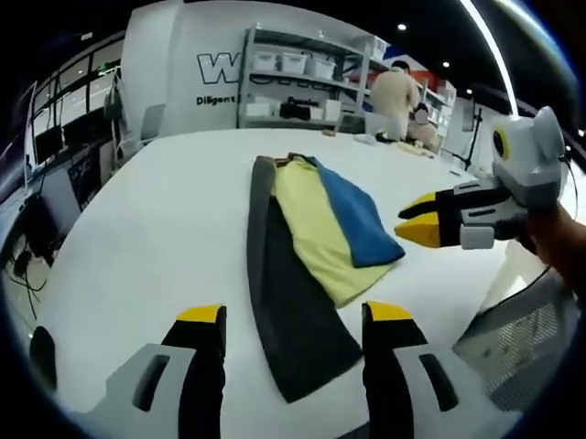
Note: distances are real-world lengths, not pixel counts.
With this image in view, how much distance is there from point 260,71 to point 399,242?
6.800 ft

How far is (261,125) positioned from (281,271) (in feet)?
8.177

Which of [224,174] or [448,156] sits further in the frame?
[448,156]

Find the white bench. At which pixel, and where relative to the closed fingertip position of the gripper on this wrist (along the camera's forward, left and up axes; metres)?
(137, 210), offset (0.161, 0.310, 0.068)

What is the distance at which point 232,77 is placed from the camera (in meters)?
1.910

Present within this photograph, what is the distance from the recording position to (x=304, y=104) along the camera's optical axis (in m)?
2.504

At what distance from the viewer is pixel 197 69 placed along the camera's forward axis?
5.411 ft

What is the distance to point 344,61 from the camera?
2.216 metres

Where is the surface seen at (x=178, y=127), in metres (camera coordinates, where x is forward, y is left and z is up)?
(1.982, 1.560, 1.202)

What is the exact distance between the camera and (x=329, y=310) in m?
0.191

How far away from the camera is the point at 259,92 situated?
2.172 metres

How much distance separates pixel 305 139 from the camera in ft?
2.825

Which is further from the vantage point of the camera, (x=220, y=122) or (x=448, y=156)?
(x=220, y=122)

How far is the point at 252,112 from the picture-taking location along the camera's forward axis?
1809 millimetres

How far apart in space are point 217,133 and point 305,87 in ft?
7.081

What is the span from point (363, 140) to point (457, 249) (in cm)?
91.4

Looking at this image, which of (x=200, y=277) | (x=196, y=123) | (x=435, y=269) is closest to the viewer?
(x=200, y=277)

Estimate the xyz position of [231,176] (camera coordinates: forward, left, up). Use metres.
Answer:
(0.438, 0.158, 0.104)
